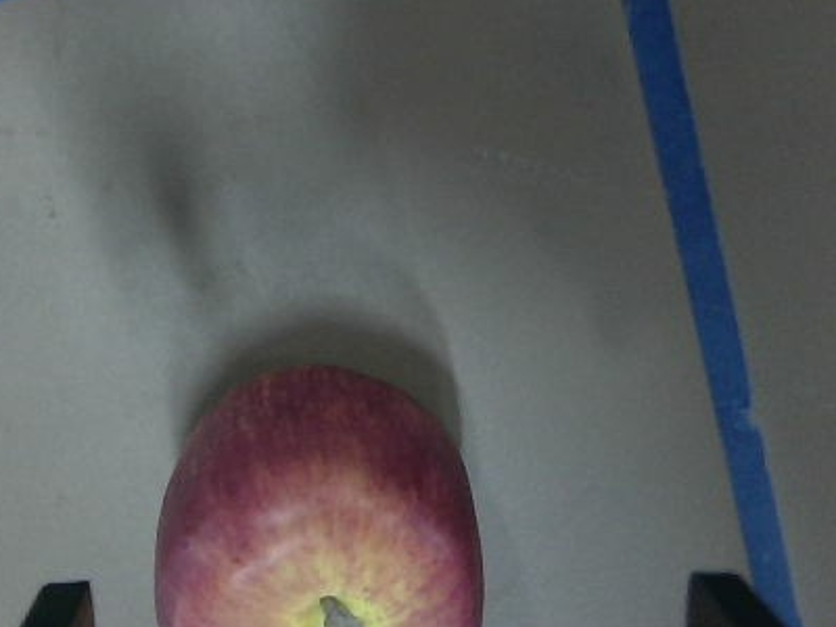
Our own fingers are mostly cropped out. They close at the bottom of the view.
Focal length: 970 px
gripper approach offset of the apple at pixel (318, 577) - 1.1 inches
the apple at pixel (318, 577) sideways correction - left: 0.4 inches
